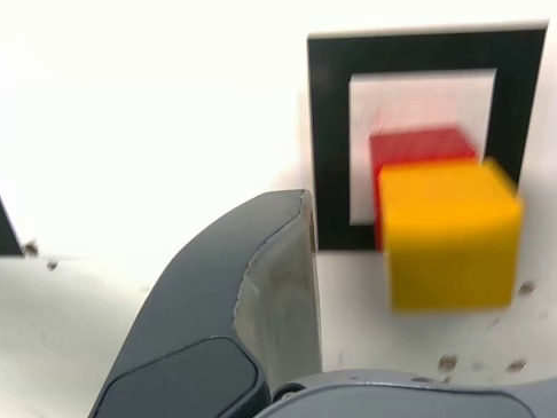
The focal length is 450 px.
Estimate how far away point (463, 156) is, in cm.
16.8
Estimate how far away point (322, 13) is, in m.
0.183
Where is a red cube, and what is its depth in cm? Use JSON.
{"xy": [418, 150], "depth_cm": 17.7}
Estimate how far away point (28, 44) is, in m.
0.200
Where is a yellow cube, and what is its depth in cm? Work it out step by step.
Location: (450, 235)
Endpoints: (381, 238), (521, 231)
Span in pixels = sqrt((521 - 381)**2 + (238 - 231)**2) = 140 px
Real span ~ 4.1 cm
Depth = focal length * real span / span in pixels = 450 * 4.1 / 140 = 13.2 cm
